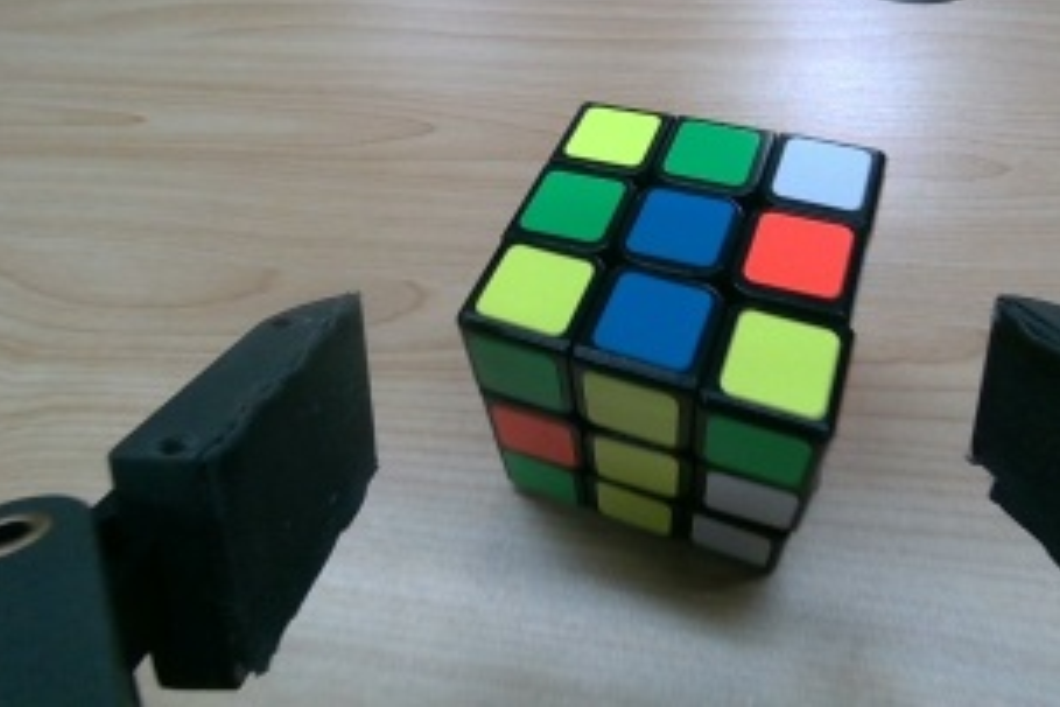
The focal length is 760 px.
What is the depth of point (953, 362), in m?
0.17
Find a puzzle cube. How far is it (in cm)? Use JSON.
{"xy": [673, 337], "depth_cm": 11.1}
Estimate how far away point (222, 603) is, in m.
0.07
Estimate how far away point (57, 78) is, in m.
0.26
